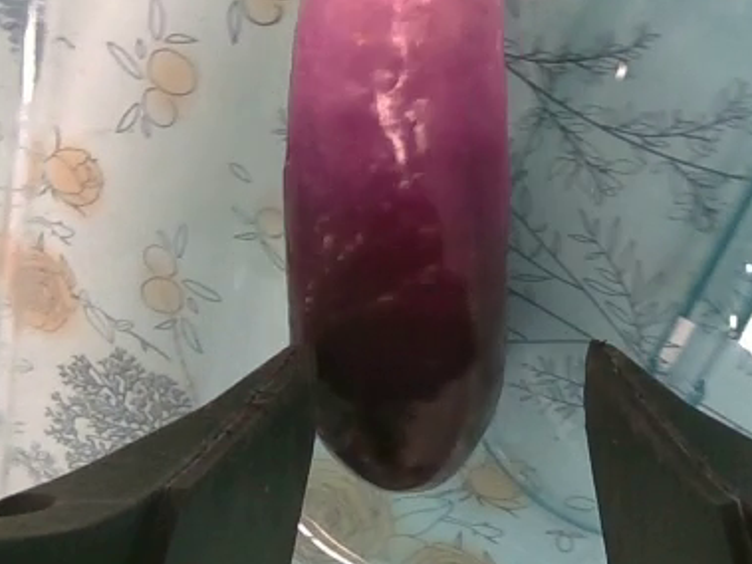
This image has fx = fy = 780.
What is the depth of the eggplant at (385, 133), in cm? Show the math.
True size ≈ 3.9 cm
Endpoints: (288, 133), (506, 133)
Size in pixels = 506 − 288 = 218 px
Depth = focal length × true size ÷ size in pixels = 780 × 3.9 ÷ 218 = 14.0 cm
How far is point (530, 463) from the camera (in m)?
0.203
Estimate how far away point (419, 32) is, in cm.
13.0
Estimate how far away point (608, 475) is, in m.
0.126
